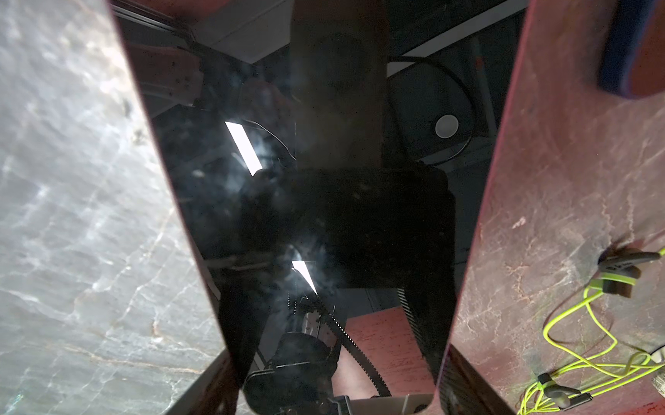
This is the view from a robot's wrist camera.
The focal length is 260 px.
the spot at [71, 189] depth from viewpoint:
70 mm
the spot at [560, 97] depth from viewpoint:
77 mm
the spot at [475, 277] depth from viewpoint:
124 mm
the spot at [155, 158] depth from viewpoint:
69 mm
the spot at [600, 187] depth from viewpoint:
102 mm
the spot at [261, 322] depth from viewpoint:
85 mm
